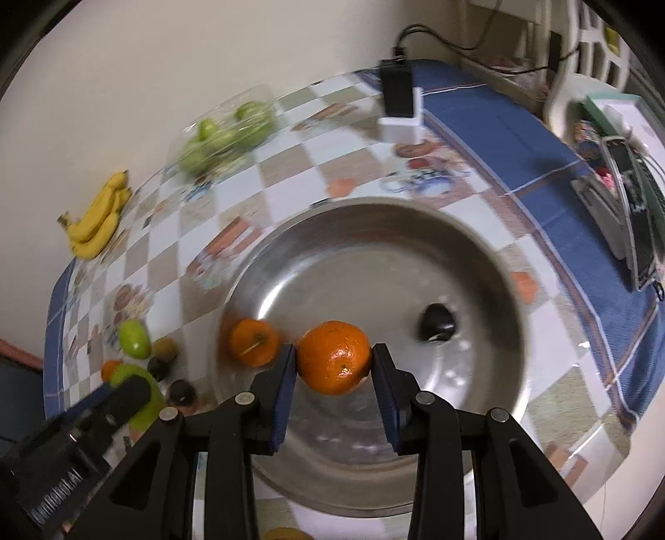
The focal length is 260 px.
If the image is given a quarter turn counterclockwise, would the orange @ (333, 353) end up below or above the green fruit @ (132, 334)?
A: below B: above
B

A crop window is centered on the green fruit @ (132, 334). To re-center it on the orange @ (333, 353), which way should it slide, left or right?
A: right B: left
A

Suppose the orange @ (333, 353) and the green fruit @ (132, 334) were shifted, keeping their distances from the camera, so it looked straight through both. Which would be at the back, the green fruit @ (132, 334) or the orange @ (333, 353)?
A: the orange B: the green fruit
B

